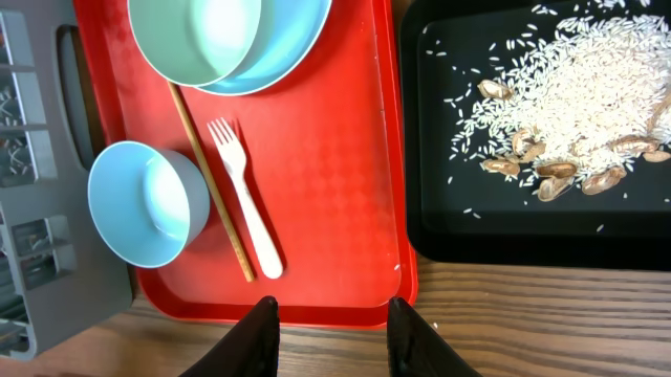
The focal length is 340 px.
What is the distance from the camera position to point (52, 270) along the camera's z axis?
325 mm

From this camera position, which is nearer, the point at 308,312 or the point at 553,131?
the point at 553,131

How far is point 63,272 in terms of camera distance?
332 mm

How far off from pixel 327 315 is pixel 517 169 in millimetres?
210

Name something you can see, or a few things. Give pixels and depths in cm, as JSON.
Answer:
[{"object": "white fork", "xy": [246, 199], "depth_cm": 32.4}, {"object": "plate", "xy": [299, 43], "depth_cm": 28.2}, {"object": "wooden stick", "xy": [211, 178], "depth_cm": 33.3}, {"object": "mint bowl", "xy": [200, 32], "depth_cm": 30.7}, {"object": "small blue bowl", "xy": [142, 204], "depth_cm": 35.9}, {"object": "red tray", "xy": [336, 157], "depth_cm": 29.7}]

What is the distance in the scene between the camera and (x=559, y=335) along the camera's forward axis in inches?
10.74

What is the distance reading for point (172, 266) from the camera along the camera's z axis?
14.73 inches

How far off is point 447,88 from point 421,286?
0.549ft

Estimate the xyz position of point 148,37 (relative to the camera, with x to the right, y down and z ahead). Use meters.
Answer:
(-0.158, -0.129, 0.290)

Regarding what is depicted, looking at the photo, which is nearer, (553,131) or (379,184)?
(553,131)

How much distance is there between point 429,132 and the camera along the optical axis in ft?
0.885

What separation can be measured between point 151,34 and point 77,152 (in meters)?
0.150

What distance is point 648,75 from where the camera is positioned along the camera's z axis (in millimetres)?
221

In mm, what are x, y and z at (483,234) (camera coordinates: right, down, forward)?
(122, 37, 272)

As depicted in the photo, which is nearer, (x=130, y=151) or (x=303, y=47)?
(x=303, y=47)

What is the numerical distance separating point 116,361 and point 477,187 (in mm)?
480

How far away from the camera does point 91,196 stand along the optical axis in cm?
32.4

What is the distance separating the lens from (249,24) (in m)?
0.292
